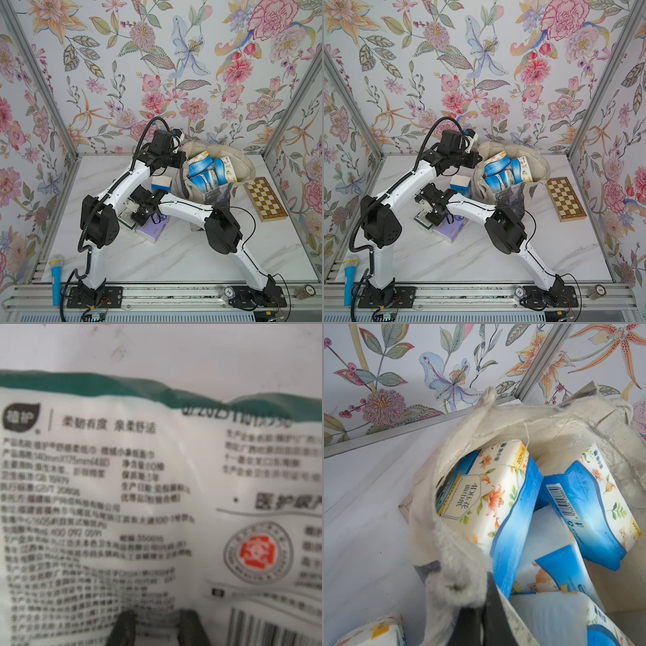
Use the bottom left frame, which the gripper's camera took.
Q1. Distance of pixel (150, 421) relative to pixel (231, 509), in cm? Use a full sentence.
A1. Measured in 3D, the distance from pixel (231, 509) to pixel (150, 421) is 2.9 centimetres.

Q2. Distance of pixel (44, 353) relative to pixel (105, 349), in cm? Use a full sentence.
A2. Measured in 3D, the distance from pixel (105, 349) to pixel (44, 353) is 2.7 centimetres.

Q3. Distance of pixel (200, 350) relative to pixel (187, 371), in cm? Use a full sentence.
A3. Measured in 3D, the distance from pixel (187, 371) to pixel (200, 350) is 1.0 centimetres.

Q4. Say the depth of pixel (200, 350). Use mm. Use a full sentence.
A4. In this image, the depth of pixel (200, 350) is roughly 123 millimetres.

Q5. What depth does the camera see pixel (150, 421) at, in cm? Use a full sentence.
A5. The camera is separated from pixel (150, 421) by 7.6 centimetres.

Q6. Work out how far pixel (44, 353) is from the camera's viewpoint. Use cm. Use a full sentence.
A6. From where the picture was taken, pixel (44, 353) is about 12.6 centimetres away.

